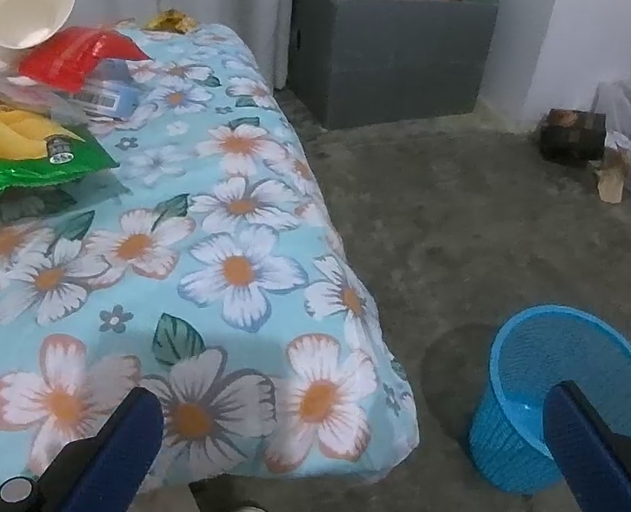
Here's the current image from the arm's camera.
(1) When you look at this picture and think about how far things are from the camera, which would you say is nearer, the grey cabinet located at (393, 48) or the red packet located at (79, 52)?
A) the red packet
B) the grey cabinet
Solution: A
(2) Which is closer to the camera if you compare the blue waste basket located at (514, 416) and the flowered blue cloth located at (171, 247)?
A) the blue waste basket
B) the flowered blue cloth
Solution: B
(3) Find the depth of the white paper cup located at (26, 2).
A) 6 inches
B) 11 inches
Solution: B
